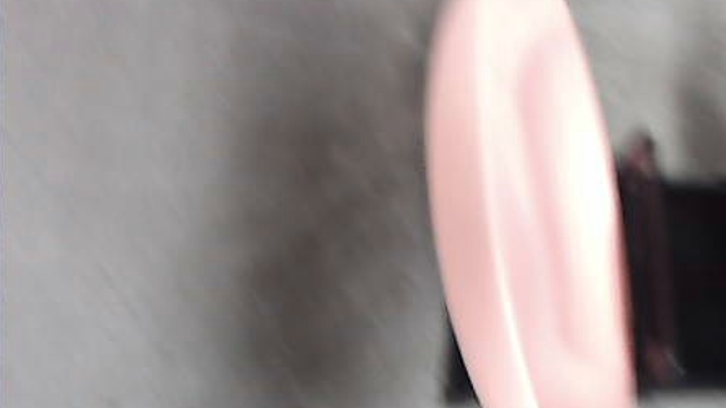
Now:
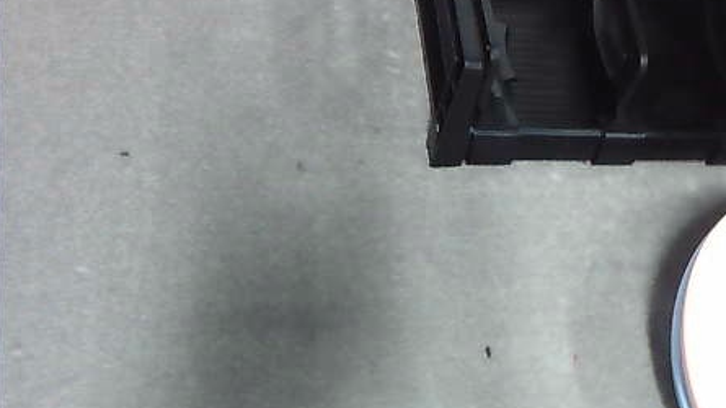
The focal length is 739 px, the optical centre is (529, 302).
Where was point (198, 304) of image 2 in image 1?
out of view
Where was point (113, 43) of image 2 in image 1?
[110, 275]
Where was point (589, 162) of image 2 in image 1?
hidden
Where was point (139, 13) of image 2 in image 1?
[141, 237]
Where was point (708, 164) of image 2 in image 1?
out of view
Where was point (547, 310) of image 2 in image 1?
out of view
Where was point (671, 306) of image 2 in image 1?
out of view
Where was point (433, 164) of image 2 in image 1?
out of view
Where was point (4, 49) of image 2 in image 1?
out of view
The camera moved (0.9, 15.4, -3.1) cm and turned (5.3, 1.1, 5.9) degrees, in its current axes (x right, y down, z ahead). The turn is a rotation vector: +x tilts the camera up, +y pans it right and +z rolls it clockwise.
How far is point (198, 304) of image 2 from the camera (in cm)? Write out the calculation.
Match in image 1: out of view, so can't triangulate
Depth ≈ 31.1 cm
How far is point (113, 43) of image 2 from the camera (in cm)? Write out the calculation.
Match in image 1: (110, 275)
Lens distortion: small
Corrected for the turn = (110, 275) rotated by (-5.3, -1.1, -5.9) degrees = (92, 388)
Shift in y = 388 − 43 = 345 px
Pixels from centre = 388 − 302 = 86 px
Depth = (focal length × move down − pixels from centre × move ahead) ÷ shift = (739 × 15.4 − 86 × (-3.1)) ÷ 345 = (11380.6 − (-266.6)) ÷ 345 = 11647.2 ÷ 345 = 33.8 cm
